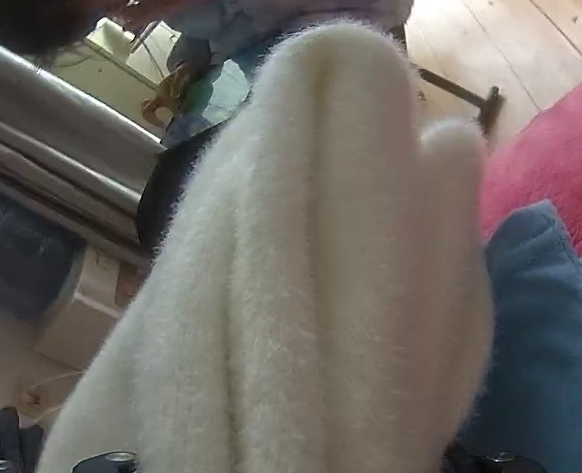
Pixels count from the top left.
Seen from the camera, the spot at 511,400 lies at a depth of 14.6cm.
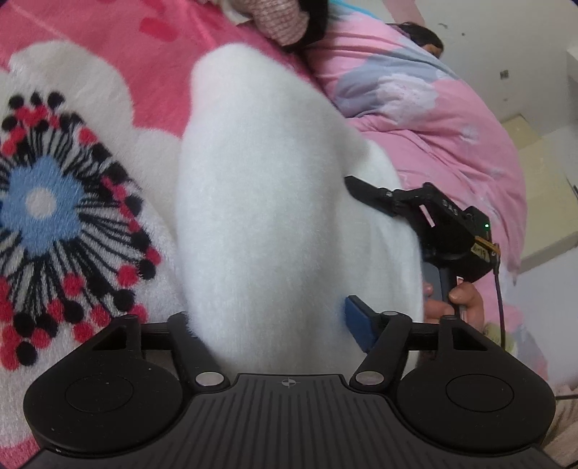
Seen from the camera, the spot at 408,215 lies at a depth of 22.0cm.
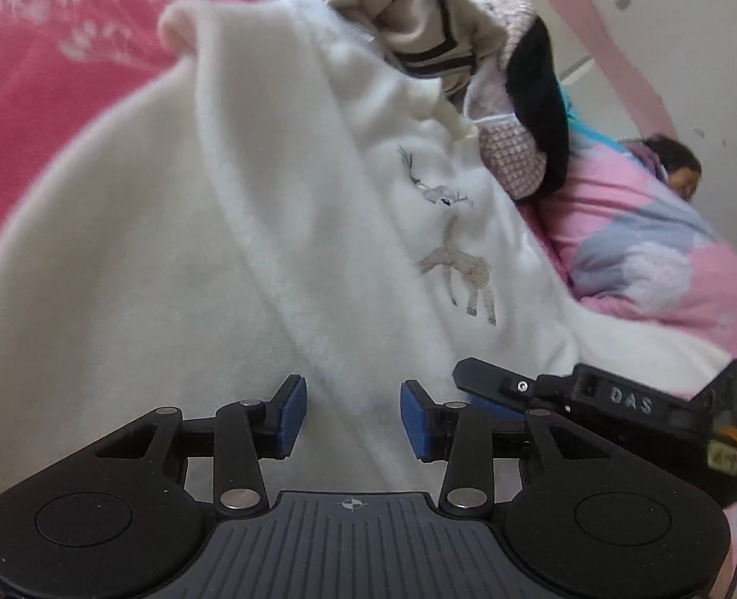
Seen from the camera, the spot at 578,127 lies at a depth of 63.8cm.
